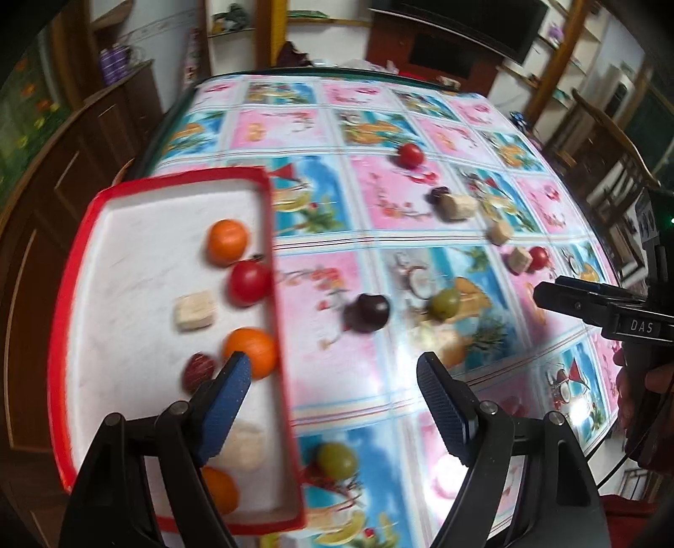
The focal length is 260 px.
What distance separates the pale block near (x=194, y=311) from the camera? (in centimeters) 16.1
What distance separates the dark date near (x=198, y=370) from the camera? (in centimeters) 14.9
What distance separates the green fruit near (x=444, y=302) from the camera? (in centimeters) 19.8
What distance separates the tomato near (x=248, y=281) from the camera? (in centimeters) 17.5
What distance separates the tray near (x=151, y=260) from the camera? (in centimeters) 19.2
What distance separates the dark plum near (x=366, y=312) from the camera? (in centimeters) 18.2
